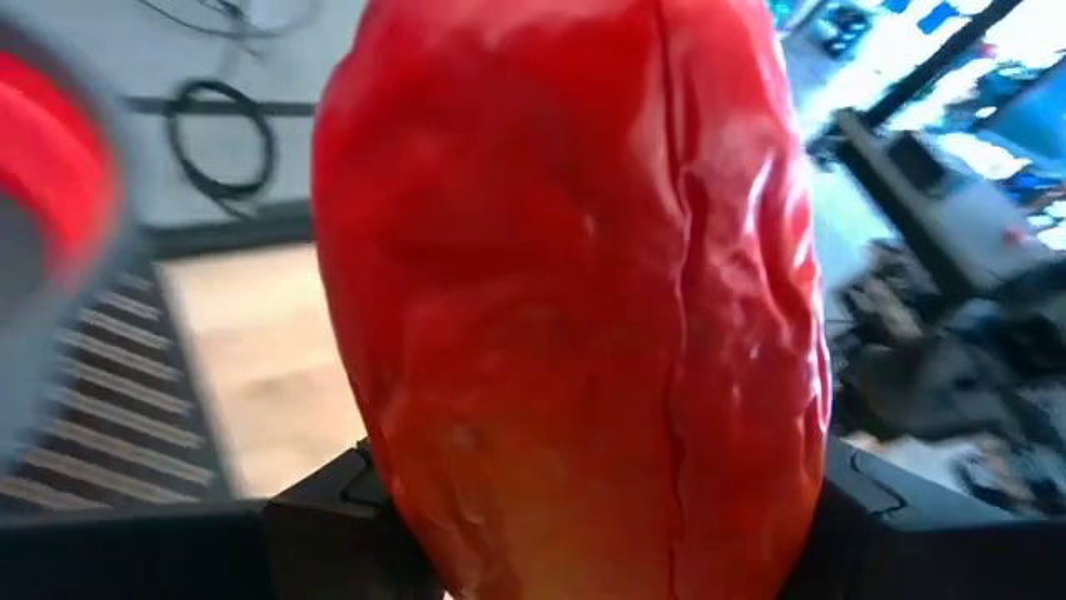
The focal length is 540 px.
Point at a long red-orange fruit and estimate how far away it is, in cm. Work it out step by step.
Pixel: (563, 202)
Edge pixels: (328, 300), (820, 300)
Size in pixels = 820 - 328 = 492 px
Physical size ~ 5.8 cm
Distance = focal length * physical size / size in pixels = 540 * 5.8 / 492 = 6.4 cm
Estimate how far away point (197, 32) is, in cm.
177.2
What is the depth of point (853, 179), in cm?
98.8
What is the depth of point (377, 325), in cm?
6.2
